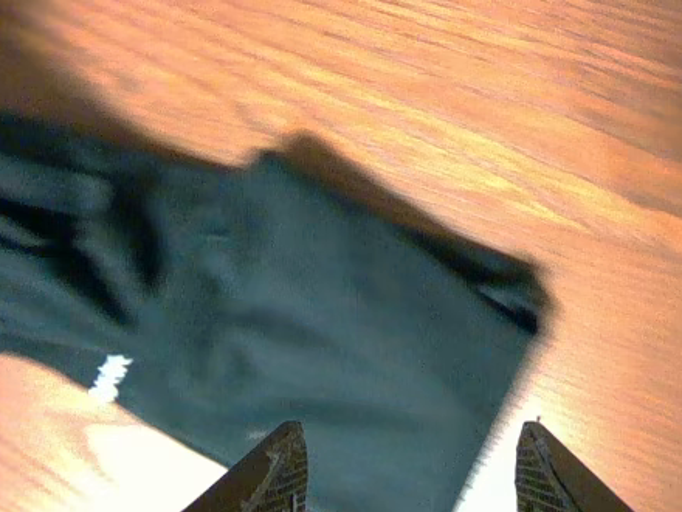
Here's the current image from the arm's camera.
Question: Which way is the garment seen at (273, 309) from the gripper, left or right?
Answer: left

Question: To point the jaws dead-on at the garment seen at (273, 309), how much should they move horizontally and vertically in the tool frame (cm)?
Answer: 8 cm to the left / 6 cm down

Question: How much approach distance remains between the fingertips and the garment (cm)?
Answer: about 18 cm

